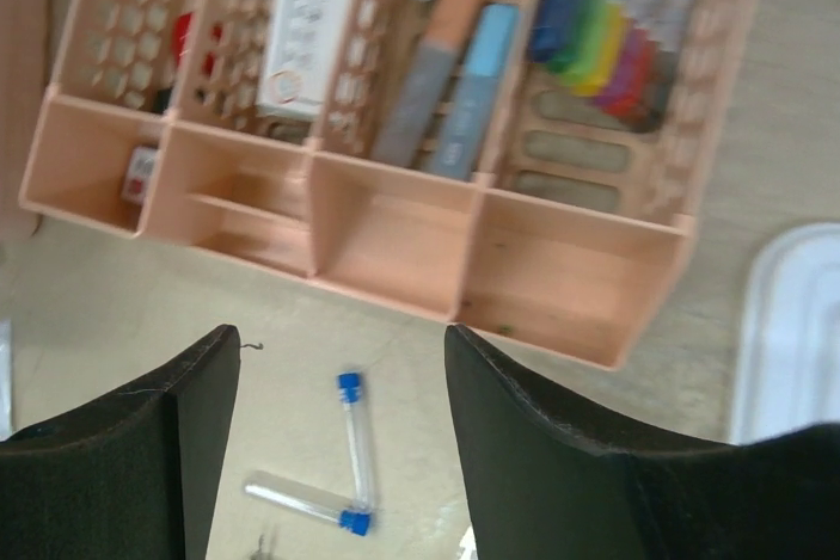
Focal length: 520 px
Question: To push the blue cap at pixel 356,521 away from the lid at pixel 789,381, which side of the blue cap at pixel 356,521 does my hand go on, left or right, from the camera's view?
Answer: right

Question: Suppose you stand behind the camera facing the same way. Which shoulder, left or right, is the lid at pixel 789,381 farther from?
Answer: left

